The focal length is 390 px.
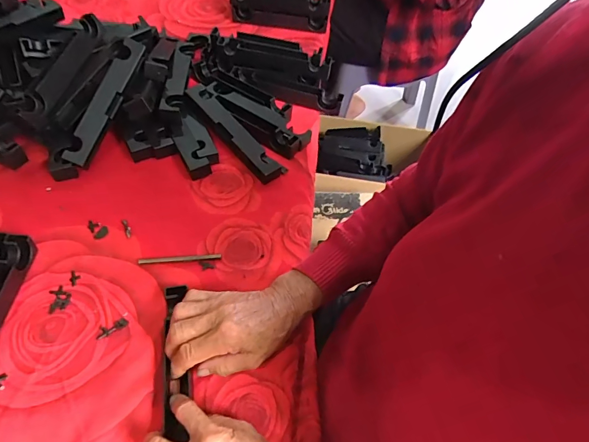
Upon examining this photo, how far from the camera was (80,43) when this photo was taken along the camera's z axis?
578mm

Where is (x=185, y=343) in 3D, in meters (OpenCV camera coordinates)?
(-0.101, 0.113, 0.358)

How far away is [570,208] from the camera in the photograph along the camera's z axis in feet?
0.613

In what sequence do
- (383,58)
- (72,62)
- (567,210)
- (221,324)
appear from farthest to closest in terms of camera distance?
(383,58) > (72,62) > (221,324) > (567,210)

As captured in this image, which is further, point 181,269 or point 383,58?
point 383,58

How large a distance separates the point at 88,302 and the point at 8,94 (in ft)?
1.032

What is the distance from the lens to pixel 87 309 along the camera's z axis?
0.429 meters

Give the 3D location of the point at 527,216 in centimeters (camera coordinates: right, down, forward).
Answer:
(12.4, -0.2, 20.7)

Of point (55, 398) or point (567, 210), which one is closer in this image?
point (567, 210)

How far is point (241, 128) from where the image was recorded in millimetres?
584

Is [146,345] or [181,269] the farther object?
[181,269]

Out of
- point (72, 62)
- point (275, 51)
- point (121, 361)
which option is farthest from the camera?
point (275, 51)

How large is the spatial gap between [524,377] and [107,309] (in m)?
0.402

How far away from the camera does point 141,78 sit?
568mm

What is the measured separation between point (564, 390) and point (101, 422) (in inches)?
14.18

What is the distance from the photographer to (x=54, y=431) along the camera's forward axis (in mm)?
346

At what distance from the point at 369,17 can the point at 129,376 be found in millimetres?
1046

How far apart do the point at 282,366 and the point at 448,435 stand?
0.209 m

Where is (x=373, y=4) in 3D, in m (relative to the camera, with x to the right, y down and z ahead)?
(0.218, -0.595, 1.066)

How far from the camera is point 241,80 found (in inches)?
26.19

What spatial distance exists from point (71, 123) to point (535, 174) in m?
0.582

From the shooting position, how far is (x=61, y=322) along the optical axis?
0.415m

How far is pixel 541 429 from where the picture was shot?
17.9 cm
